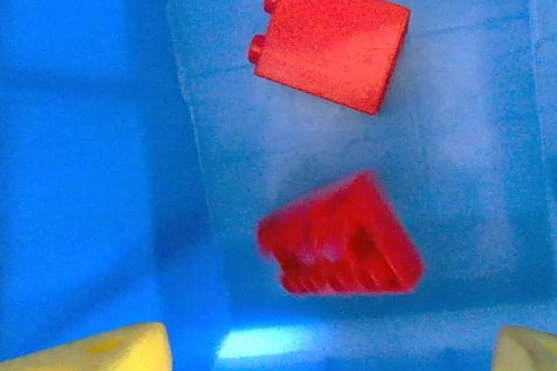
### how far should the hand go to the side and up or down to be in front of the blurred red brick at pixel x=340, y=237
You point straight at the blurred red brick at pixel x=340, y=237 after moving 2 millimeters to the right and 1 millimeter up.

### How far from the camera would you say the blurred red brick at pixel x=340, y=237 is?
The distance from the camera to the blurred red brick at pixel x=340, y=237 is 127 millimeters.

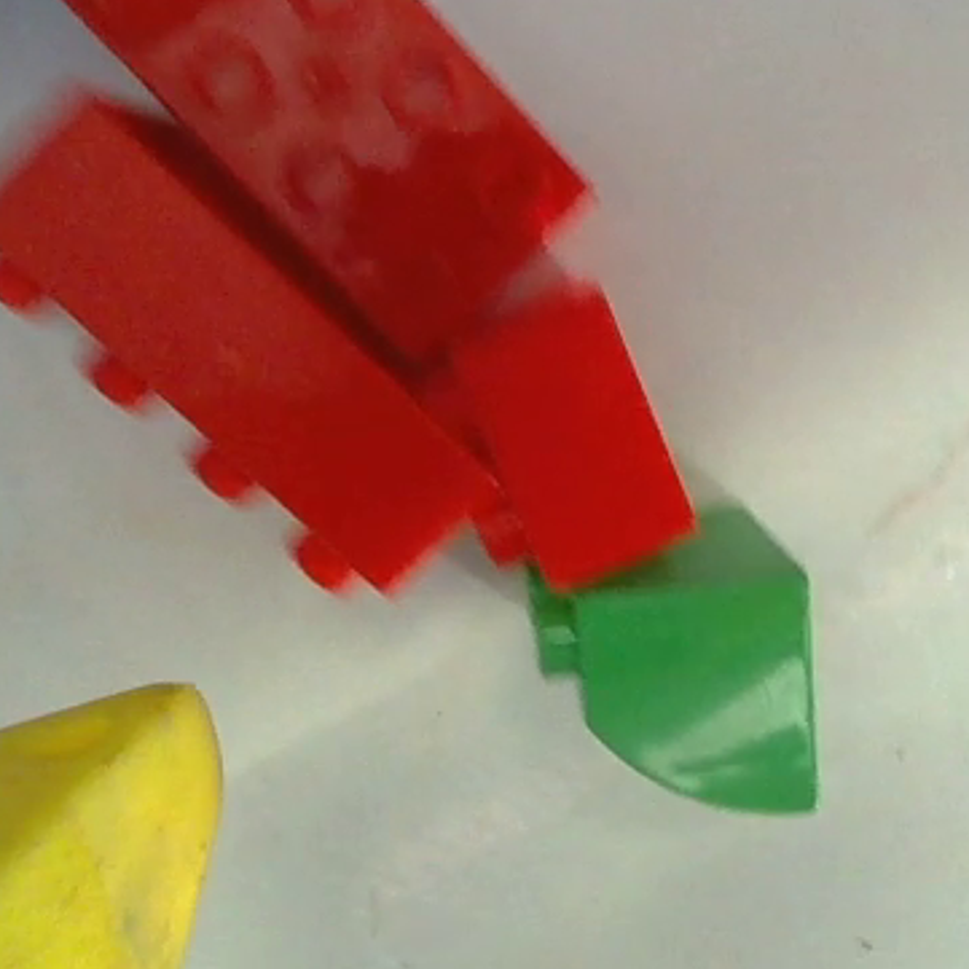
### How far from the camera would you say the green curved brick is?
The distance from the camera to the green curved brick is 127 millimeters.

